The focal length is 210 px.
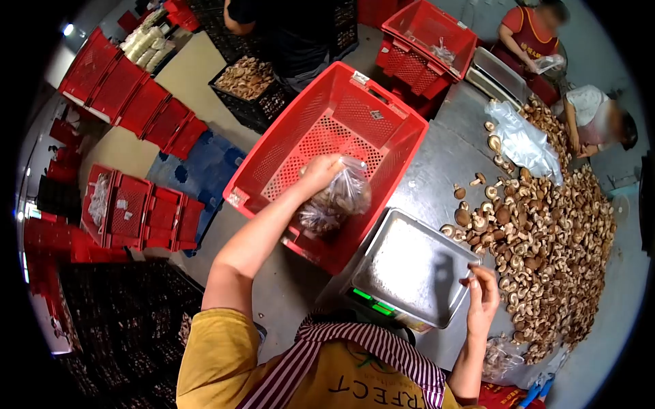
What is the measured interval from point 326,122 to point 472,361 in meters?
1.032

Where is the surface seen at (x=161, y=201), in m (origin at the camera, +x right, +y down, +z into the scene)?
(-1.085, -0.017, 0.970)

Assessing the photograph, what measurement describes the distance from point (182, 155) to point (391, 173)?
1.846 meters

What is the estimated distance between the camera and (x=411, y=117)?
68.2 cm

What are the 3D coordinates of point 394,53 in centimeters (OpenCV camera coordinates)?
(28.2, -72.7, 78.7)

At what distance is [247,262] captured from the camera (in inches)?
13.82

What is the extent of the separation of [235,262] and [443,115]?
0.860m

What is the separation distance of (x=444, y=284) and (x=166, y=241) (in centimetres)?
155.5

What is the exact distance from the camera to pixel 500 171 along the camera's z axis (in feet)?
2.148

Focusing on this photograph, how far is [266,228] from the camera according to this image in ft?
1.262

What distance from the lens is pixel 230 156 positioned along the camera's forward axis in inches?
60.33

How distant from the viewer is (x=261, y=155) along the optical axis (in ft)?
2.101

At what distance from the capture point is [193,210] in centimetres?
137.4

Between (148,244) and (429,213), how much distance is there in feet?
4.899

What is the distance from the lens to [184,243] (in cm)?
128.8

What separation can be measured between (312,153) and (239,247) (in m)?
0.683

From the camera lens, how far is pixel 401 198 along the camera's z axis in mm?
668

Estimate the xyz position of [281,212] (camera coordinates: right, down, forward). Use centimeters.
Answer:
(-10.8, 1.5, 40.4)
